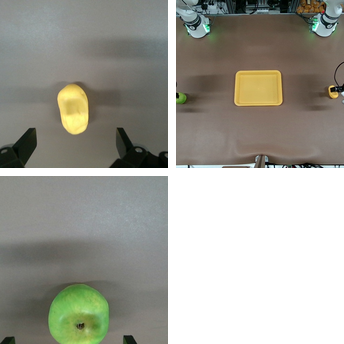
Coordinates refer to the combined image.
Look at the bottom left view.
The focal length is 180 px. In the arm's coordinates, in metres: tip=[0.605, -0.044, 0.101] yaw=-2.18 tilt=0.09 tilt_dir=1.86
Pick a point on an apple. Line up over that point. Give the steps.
Apple: pixel (79, 316)
Where the gripper would land: (74, 317)
Gap right in the image: about 0.006 m
Gap up in the image: about 0.002 m
Image right, in the arm's axes = (cos(yaw), sin(yaw)) = (cos(-2.18), sin(-2.18)) = (-0.572, -0.820)
Image up, in the arm's axes = (-sin(yaw), cos(yaw)) = (0.820, -0.572)
Move = gap right * image right + gap up * image up = 0.006 * (-0.572, -0.820) + 0.002 * (0.820, -0.572) = (-0.002, -0.006) m
Target = tip + move = (0.605, -0.044) + (-0.002, -0.006) = (0.603, -0.050) m
Length of the move = sqrt((-0.002)^2 + (-0.006)^2) = 0.006 m
Lined up before the move (within 0.02 m)? 0.006 < 0.02, so yes
